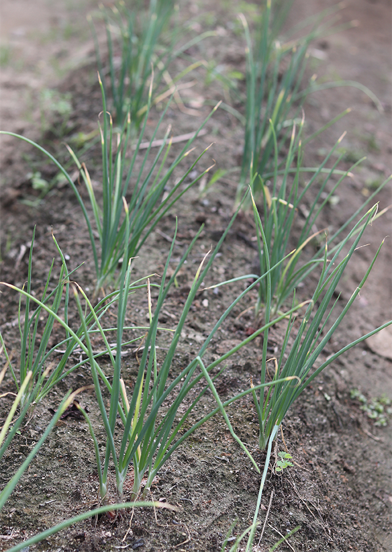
> Work out how far the spot at (285, 433) is from the camera's viewpoint. Give it in millimeters. Format: JSON
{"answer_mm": 689}
> Where along the depth axis is the spot at (326, 391), counting from the camera in millimeters? Format: JSON
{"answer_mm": 765}
> Which of the twig on soil near (173, 140) or the spot at (356, 441) is the shorter distance from the camera? Format: JSON
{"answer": "spot at (356, 441)"}
